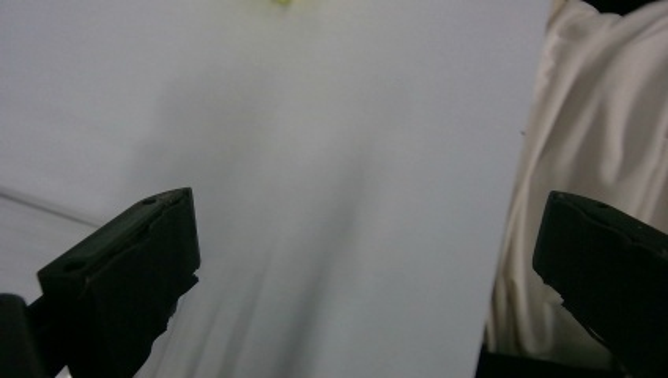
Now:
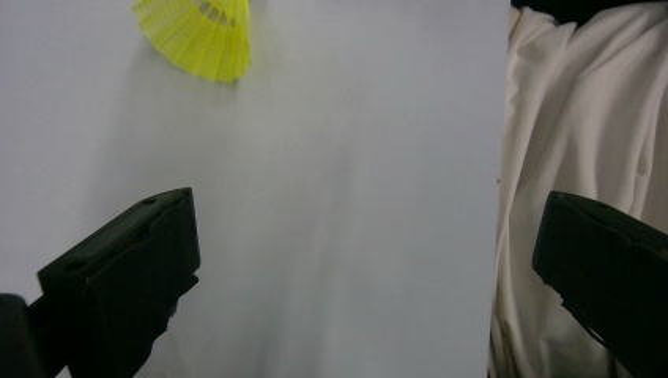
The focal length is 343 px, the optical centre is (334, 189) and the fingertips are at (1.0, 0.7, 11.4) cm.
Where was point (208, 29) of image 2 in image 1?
out of view
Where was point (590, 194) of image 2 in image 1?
[614, 162]
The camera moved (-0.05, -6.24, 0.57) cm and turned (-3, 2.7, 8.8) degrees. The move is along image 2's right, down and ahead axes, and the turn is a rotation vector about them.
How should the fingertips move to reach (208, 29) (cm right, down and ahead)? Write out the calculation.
In image 1: out of view, so can't triangulate
Estimated depth ~ 21.0 cm
Right of the camera = (x - centre x) * depth / focal length = (208 - 334) * 21.0 / 343 = -7.7 cm
Down from the camera = (y - centre y) * depth / focal length = (29 - 189) * 21.0 / 343 = -9.8 cm
From the fingertips = (right, down, depth) - fingertips = (-7.7, -9.8, 21.0) - (1.0, 0.7, 11.4) = (-8.7, -10.5, 9.6) cm
Would the fingertips close on that exact spot? no
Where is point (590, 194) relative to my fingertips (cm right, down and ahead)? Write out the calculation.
In image 1: (614, 162)
Lens distortion: small
Corrected for the turn = (614, 162) rotated by (3, -2.7, -8.8) degrees = (582, 105)
Shift in y = 105 - 194 = -89 px
Pixels from centre = 105 - 189 = -84 px
Depth = (focal length * move down - pixels from centre * move ahead) / shift = (343 * (-6.24) - (-84) * 0.57) / (-89) = (-2140.32 - (-47.88)) / (-89) = -2092.44 / (-89) = 23.5 cm
Right of the camera ~ 17.7 cm
Down from the camera ~ 0.4 cm
From the fingertips = (right, down, depth) - fingertips = (17.7, 0.4, 23.5) - (1.0, 0.7, 11.4) = (16.7, -0.3, 12.1) cm
Would the fingertips close on that exact spot? no
